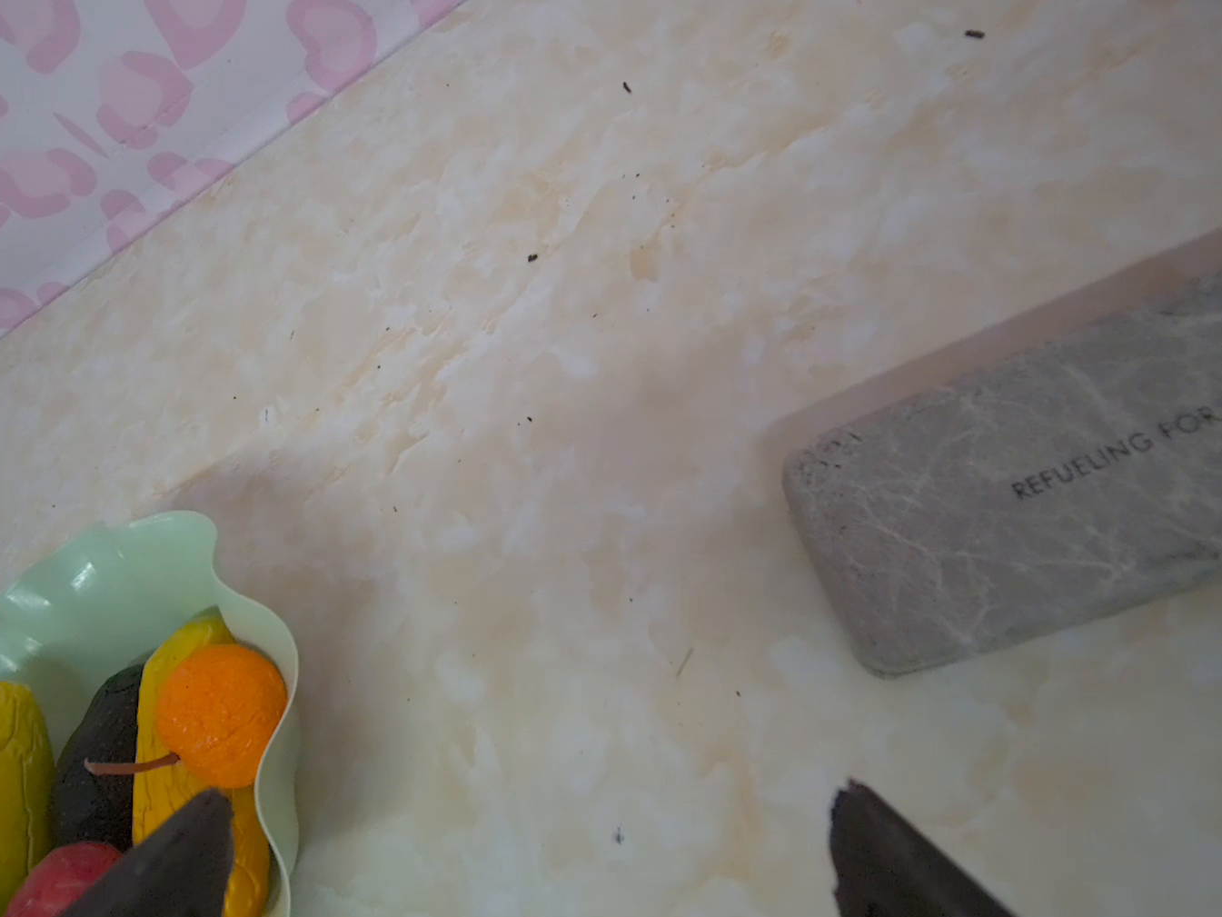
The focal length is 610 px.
Question: closer one? the small orange ball / the grey block
Tell me briefly.
Answer: The grey block is the nearer one.

Question: gripper aperture needed for the small orange ball? No need to be exact. Tell me briefly.
Answer: Around 4 cm across.

Question: How far from the grey block at (1181,447) is the fruit bowl at (103,599)? No need to be exact. Tell me briefly.
Answer: Best guess: 39 cm.

Question: From where this photo was taken, how far away is the fruit bowl? No need to be exact. Tell me briefly.
Answer: Close to 29 cm.

